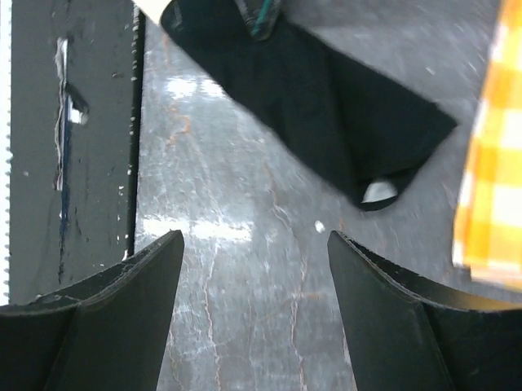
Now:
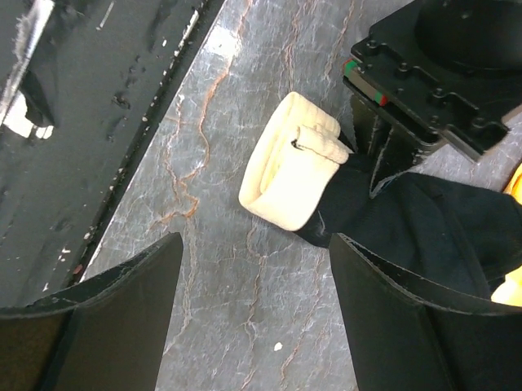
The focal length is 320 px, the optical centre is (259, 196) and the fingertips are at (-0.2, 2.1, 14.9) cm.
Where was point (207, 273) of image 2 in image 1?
[219, 172]
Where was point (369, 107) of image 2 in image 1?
out of view
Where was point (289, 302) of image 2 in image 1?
[308, 177]
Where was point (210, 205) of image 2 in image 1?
[198, 116]
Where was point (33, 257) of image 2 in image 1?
[105, 198]
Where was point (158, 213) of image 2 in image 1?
[166, 137]
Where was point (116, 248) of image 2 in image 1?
[149, 175]
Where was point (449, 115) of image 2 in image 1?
out of view
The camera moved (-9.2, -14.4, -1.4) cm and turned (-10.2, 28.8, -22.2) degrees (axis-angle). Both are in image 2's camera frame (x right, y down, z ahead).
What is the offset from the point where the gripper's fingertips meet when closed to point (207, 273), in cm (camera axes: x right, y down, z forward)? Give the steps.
In image 1: (219, 172)
Lens distortion: small
With the camera's turn undone = (219, 172) rotated by (10.2, -28.8, 22.2) degrees = (56, 48)
Disparity in y = 48 - 273 = -225 px
Pixels from centre = 48 - 196 = -148 px
Depth = (focal length * move down - pixels from centre * move ahead) / disparity = (320 * (-14.4) - (-148) * (-1.4)) / (-225) = (-4608 - 207.2) / (-225) = -4815.2 / (-225) = 21.4 cm
Right of the camera = (x - centre x) * depth / focal length = (207 - 259) * 21.4 / 320 = -3.5 cm
Down from the camera = (y - centre y) * depth / focal length = (273 - 196) * 21.4 / 320 = 5.1 cm
From the fingertips = (right, down, depth) - fingertips = (-3.5, 5.1, 21.4) - (-0.2, 2.1, 14.9) = (-3.3, 3.0, 6.5) cm
Between the fingers? no
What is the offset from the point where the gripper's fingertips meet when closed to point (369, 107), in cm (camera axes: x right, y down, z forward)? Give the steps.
In image 1: out of view, so can't triangulate
Depth by eye ~ 16.0 cm
Right of the camera = (x - centre x) * depth / focal length = (369 - 259) * 16.0 / 320 = 5.5 cm
Down from the camera = (y - centre y) * depth / focal length = (107 - 196) * 16.0 / 320 = -4.5 cm
From the fingertips = (right, down, depth) - fingertips = (5.5, -4.5, 16.0) - (-0.2, 2.1, 14.9) = (5.7, -6.6, 1.1) cm
Between the fingers? no
